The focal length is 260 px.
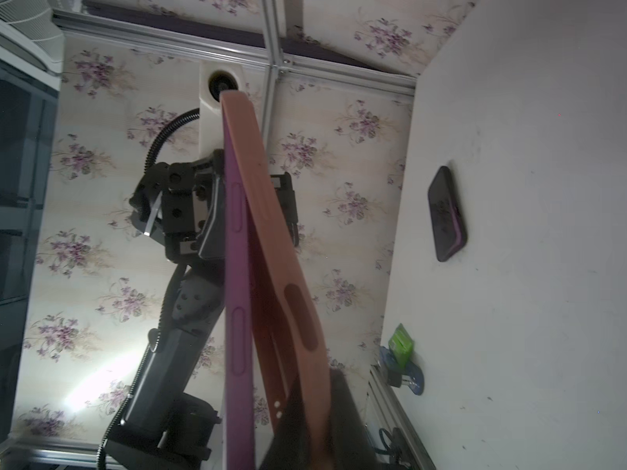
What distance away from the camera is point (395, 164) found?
2.460ft

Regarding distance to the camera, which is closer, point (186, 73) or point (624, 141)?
point (624, 141)

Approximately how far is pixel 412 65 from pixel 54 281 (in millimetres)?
1072

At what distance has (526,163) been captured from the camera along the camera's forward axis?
299mm

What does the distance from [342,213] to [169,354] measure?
0.53 metres

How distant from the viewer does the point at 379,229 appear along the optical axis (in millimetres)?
751

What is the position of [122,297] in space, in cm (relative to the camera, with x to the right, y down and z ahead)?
(-51.4, 15.8, 71.2)

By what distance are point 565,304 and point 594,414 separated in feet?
0.26

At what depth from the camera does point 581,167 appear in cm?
23.7

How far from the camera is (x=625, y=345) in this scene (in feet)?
0.62

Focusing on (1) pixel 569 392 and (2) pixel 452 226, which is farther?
(2) pixel 452 226

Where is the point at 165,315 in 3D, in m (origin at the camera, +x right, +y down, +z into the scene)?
(-0.179, 0.091, 0.320)

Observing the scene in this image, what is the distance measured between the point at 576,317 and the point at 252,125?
0.30 m

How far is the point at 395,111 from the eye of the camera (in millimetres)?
746

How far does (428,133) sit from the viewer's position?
56.6 centimetres

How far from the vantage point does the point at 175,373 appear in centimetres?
34.9

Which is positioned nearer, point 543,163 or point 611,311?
point 611,311

